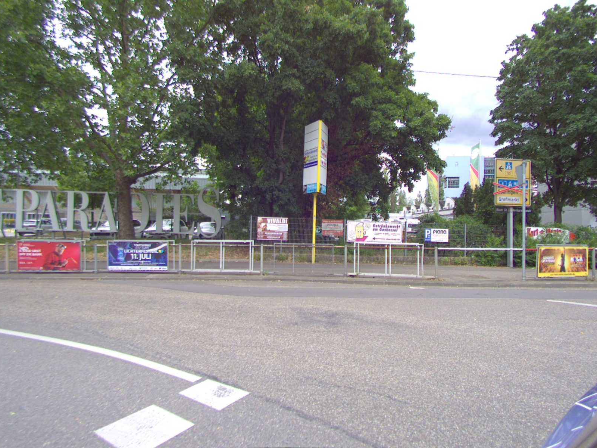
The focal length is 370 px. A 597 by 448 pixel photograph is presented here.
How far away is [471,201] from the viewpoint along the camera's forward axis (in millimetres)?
17512

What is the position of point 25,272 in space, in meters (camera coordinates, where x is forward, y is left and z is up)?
(11.10, 8.34, -1.43)

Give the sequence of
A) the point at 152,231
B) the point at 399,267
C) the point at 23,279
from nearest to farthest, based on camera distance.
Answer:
the point at 23,279 < the point at 399,267 < the point at 152,231

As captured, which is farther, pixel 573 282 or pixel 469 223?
pixel 469 223

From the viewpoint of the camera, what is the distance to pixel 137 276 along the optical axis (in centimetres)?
1102

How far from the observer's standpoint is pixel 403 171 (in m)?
17.8

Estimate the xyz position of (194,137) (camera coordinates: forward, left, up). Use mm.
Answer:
(14179, 4003, 3216)

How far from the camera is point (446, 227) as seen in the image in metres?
15.7

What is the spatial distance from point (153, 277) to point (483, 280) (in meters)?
9.40

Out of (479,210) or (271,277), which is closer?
(271,277)

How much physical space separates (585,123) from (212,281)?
15040 mm

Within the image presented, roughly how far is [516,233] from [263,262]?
34.1 feet

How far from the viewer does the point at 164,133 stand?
12.1 m

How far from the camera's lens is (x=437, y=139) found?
49.2 ft

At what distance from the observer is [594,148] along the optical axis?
1751 cm

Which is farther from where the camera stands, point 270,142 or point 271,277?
point 270,142

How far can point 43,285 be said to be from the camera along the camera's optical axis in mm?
9210

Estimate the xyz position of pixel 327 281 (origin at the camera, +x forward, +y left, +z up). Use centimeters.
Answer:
(1060, -80, -157)

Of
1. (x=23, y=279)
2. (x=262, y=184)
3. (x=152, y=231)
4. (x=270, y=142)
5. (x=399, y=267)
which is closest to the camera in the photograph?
(x=23, y=279)

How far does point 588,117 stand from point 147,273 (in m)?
18.4

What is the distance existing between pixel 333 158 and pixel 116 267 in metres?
10.1

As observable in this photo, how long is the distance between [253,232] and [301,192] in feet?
9.43

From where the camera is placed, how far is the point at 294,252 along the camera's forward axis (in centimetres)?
1535
